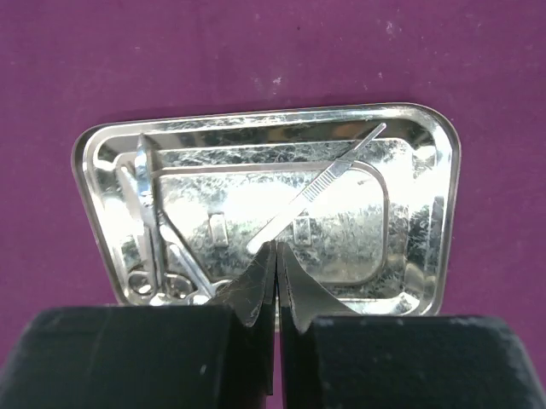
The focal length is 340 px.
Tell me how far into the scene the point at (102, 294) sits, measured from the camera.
0.282m

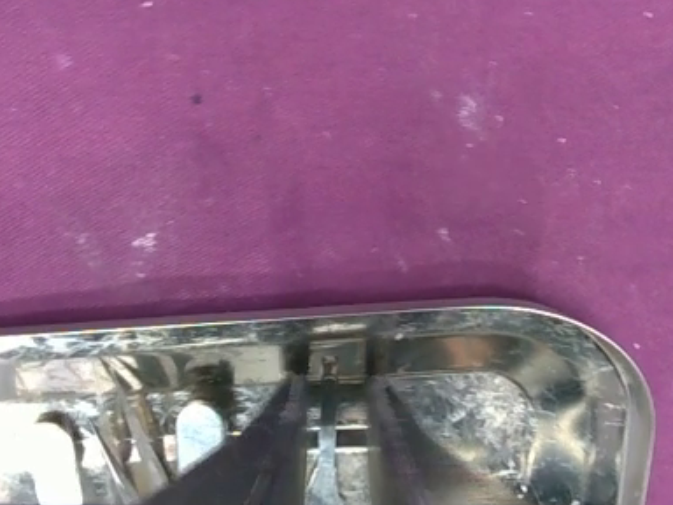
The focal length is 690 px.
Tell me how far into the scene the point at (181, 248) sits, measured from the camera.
0.137m

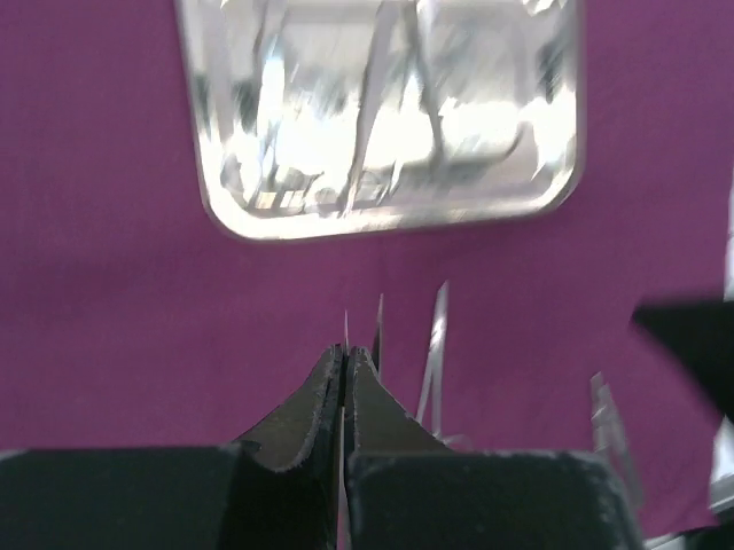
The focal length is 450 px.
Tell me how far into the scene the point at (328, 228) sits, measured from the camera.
0.277m

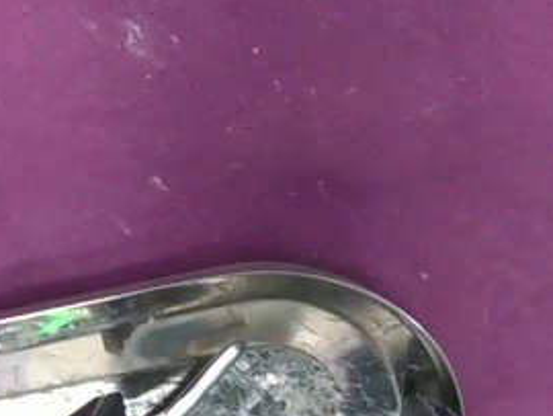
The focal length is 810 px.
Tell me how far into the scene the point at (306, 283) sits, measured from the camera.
0.141m

